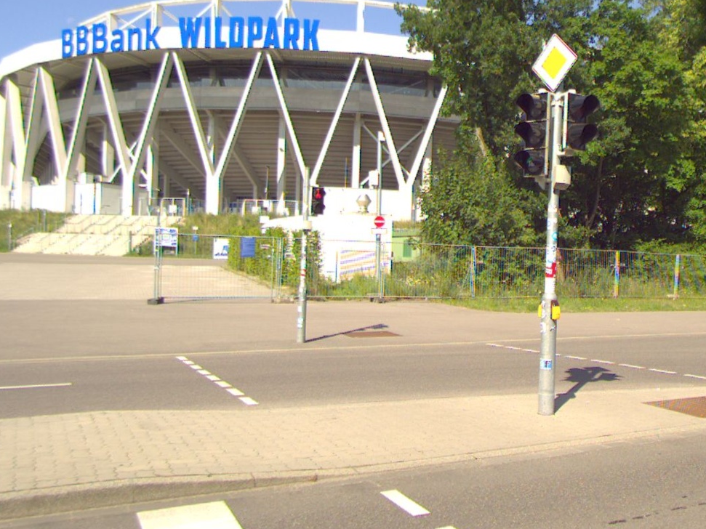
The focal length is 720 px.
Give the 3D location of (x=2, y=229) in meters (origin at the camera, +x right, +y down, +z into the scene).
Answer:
(-30.87, -3.05, 68.83)

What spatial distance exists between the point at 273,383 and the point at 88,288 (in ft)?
56.5

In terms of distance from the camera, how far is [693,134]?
3159 centimetres

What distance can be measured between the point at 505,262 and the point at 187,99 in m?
57.7

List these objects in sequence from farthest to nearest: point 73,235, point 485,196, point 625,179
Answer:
point 73,235, point 625,179, point 485,196

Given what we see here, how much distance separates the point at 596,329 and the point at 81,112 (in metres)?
77.9

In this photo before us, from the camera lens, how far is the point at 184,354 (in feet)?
39.8

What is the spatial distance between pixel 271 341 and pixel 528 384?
21.6 feet

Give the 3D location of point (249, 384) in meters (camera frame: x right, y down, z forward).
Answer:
(-1.21, 1.38, 8.86)

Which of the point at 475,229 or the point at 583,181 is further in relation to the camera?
the point at 583,181

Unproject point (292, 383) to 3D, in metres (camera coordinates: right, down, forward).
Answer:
(-0.71, 1.39, 8.86)

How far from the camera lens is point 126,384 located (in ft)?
29.0

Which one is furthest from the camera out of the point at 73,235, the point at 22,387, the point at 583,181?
the point at 73,235

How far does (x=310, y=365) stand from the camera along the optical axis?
10.6m

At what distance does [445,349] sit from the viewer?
12871mm

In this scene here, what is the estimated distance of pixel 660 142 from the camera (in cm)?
3010

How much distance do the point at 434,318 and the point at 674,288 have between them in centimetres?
1610

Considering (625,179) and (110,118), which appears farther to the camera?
(110,118)

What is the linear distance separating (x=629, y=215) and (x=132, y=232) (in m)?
45.0

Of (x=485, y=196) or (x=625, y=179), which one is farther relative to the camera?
(x=625, y=179)

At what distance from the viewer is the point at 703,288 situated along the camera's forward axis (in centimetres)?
3053

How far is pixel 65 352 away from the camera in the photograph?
41.0 ft

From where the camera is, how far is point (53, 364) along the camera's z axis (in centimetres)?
1105
